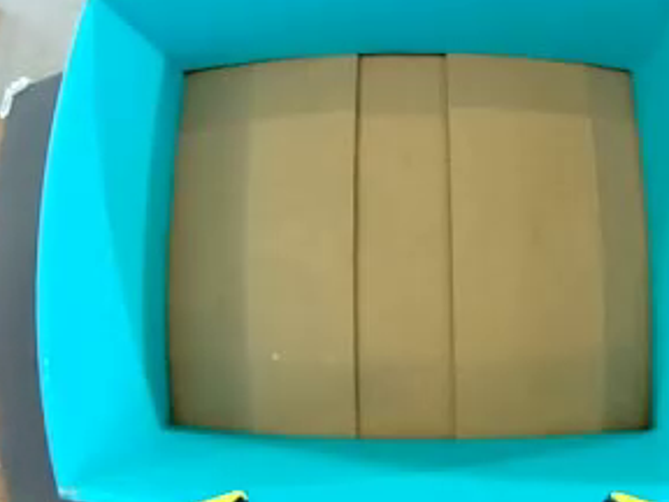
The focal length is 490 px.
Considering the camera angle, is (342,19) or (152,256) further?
(152,256)

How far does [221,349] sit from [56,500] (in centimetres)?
24.5

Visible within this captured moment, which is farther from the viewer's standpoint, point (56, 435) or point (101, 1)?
point (101, 1)

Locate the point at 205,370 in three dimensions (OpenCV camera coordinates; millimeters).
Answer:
(-97, 85, 348)

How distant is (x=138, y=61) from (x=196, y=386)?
0.785 ft

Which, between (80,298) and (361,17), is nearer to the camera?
(80,298)

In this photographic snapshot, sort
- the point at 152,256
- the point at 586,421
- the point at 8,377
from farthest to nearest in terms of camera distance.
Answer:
the point at 8,377 > the point at 152,256 > the point at 586,421

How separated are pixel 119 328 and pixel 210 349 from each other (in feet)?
0.246

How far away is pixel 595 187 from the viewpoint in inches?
12.30

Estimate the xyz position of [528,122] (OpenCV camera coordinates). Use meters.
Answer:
(0.135, -0.096, 0.327)

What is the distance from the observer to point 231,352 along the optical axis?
1.135 feet

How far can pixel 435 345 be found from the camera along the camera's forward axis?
319 millimetres

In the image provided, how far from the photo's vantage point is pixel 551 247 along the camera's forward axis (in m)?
0.313

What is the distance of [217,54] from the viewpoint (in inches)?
14.03

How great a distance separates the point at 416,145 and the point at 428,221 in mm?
56

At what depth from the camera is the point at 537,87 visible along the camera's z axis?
32.8 cm

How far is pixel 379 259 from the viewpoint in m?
0.334

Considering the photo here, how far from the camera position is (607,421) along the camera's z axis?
289mm

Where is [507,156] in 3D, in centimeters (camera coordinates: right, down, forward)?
(11.9, -6.8, 32.6)

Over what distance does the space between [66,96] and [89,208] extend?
0.227ft

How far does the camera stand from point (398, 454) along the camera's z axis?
0.282 metres

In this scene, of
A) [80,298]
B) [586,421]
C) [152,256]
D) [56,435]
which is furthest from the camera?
[152,256]

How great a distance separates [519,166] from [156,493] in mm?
305
